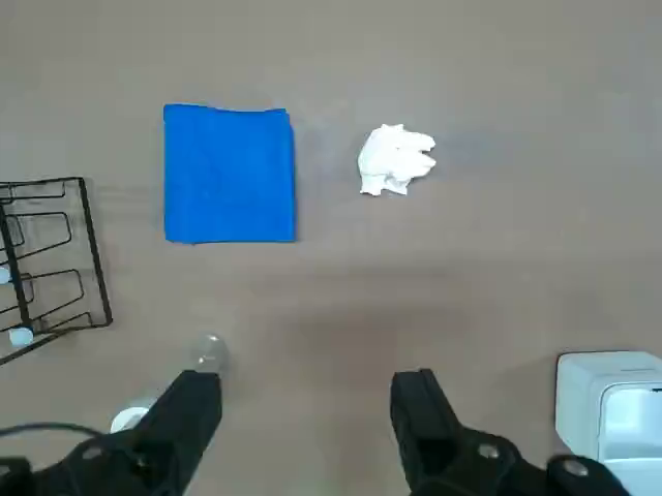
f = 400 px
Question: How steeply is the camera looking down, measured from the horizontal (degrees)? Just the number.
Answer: 82

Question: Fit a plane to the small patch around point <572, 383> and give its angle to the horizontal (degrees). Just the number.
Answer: 87

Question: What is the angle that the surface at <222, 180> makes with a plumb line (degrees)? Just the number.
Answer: 88

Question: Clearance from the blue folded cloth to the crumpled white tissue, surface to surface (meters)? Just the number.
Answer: 0.090

